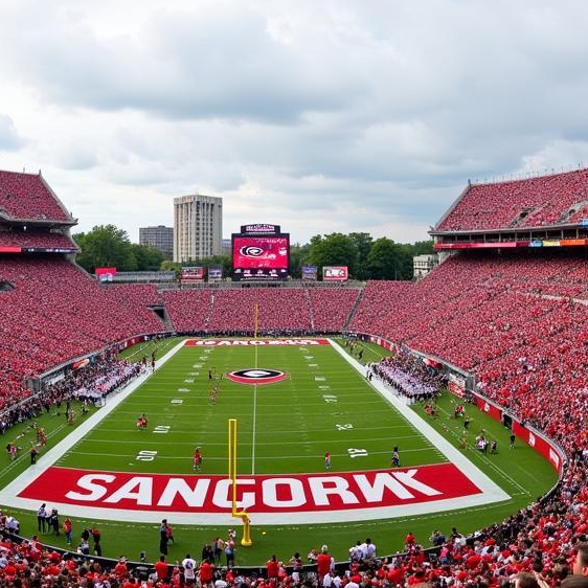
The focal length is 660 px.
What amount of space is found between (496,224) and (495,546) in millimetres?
52845

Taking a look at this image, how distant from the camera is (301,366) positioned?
49.9m

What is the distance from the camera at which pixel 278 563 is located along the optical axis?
57.8 ft

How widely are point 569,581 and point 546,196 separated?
65.0 m

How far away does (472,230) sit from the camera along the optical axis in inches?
2705

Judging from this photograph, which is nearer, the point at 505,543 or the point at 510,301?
the point at 505,543

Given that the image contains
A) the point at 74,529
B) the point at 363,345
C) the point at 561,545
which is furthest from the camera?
the point at 363,345

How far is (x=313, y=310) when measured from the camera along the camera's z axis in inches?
2980

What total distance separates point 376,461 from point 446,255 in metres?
54.5

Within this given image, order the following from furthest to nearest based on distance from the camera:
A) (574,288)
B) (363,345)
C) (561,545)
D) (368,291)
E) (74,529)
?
1. (368,291)
2. (363,345)
3. (574,288)
4. (74,529)
5. (561,545)

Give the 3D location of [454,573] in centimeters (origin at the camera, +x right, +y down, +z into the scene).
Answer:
(351, 618, 1471)

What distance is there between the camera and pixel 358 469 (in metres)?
27.0

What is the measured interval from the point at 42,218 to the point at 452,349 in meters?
47.1

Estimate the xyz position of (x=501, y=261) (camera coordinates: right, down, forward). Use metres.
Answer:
(20.12, -3.17, 65.58)

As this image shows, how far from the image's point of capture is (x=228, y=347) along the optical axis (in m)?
59.9

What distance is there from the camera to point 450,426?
110 feet

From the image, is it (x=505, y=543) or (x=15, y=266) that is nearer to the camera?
(x=505, y=543)

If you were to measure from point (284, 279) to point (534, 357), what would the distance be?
1656 inches

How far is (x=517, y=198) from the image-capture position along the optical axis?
227ft

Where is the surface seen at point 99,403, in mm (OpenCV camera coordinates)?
(-11207, 6323, 37087)

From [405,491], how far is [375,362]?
1056 inches

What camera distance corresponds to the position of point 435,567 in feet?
54.5
